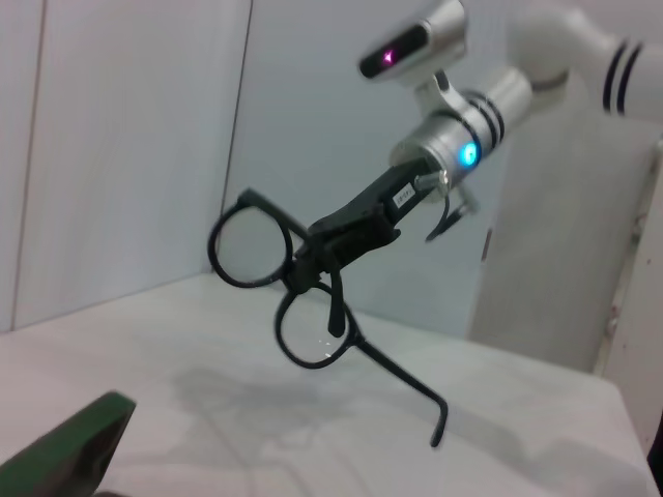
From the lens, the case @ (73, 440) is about 0.30 meters away.
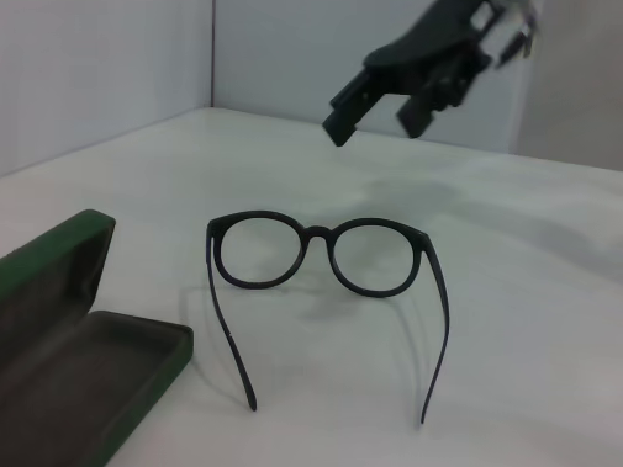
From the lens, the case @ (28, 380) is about 0.37 meters away.
